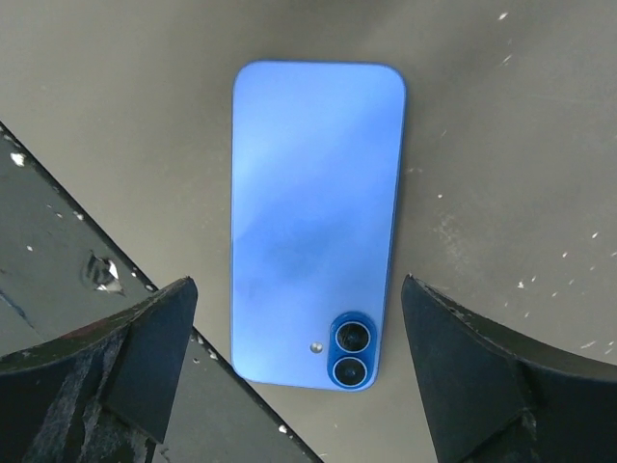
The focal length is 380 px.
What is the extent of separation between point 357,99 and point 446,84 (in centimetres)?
3.7

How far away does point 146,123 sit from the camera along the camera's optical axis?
16.9 cm

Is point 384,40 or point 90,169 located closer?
point 384,40

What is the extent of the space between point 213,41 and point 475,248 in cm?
14.4

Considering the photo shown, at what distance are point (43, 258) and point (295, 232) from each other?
12.8cm

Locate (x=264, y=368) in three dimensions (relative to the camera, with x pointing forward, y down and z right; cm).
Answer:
(18.2, 6.5, -2.1)

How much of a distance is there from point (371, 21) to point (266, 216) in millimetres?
90

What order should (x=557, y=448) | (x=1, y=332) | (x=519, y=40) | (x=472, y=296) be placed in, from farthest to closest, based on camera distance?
(x=1, y=332) > (x=472, y=296) > (x=519, y=40) > (x=557, y=448)

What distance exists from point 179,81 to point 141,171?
0.044 meters

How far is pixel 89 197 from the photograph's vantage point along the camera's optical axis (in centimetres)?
17.9

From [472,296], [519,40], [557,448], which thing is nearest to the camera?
[557,448]

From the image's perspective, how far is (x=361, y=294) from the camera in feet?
0.552

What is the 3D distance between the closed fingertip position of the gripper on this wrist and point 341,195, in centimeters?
4.2

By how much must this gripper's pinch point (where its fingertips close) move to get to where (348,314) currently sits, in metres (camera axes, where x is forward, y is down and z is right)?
(0.020, 0.016, 0.022)

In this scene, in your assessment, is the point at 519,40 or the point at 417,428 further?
the point at 417,428

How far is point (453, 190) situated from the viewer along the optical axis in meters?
0.162

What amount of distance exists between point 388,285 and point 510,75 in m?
0.100

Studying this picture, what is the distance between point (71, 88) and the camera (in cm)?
16.8

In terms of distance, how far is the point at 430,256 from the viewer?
16.9cm

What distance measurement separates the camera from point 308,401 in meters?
0.192

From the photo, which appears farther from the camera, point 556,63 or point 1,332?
point 1,332

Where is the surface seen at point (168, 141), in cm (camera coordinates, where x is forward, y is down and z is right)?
(16.9, -4.2, -6.3)

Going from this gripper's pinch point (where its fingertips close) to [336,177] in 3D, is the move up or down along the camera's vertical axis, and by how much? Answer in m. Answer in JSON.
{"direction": "up", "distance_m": 0.044}

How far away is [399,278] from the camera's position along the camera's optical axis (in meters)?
0.173

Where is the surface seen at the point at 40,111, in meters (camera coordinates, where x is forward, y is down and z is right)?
(0.172, -0.057, -0.124)

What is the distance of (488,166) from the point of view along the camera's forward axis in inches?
6.22

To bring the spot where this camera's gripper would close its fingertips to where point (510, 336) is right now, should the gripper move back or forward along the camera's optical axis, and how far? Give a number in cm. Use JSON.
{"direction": "back", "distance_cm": 6.0}
